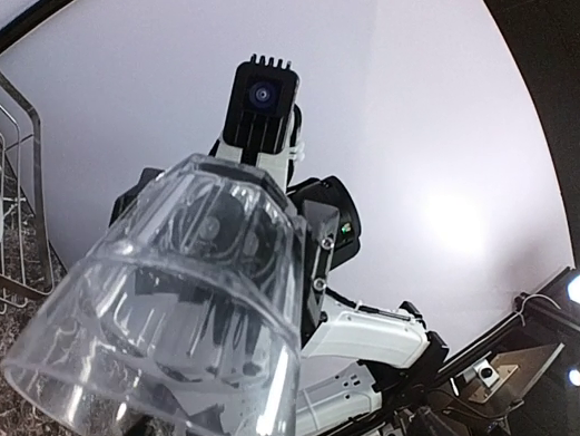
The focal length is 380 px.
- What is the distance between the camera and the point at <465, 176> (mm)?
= 684
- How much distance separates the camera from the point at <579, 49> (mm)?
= 2018
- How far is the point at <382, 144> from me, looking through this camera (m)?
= 0.659
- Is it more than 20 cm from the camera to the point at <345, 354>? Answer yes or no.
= Yes
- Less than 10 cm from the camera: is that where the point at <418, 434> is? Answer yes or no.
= Yes
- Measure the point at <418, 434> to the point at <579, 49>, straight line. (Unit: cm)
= 309.8
